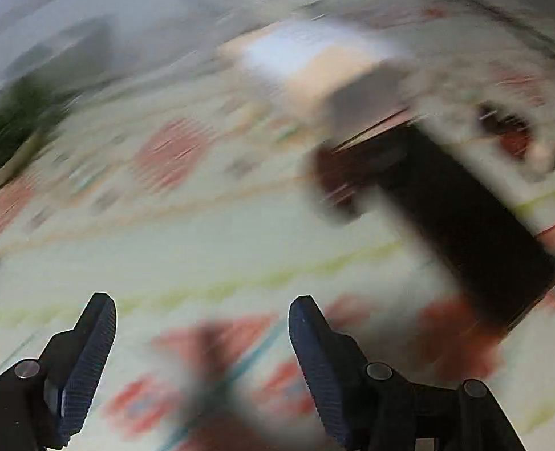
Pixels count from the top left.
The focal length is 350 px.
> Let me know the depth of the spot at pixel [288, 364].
It's about 6.5 inches away.
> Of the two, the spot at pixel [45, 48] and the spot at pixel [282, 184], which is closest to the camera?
the spot at pixel [282, 184]
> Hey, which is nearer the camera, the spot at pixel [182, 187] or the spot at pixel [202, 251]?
It's the spot at pixel [202, 251].
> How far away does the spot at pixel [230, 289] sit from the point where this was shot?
Looks like 7.7 inches.
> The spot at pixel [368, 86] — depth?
I'd estimate 9.2 inches.
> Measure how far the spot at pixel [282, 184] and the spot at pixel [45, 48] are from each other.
They're about 16.5 inches apart.
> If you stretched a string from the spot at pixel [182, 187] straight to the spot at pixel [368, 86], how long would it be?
About 6.2 inches, straight-line.
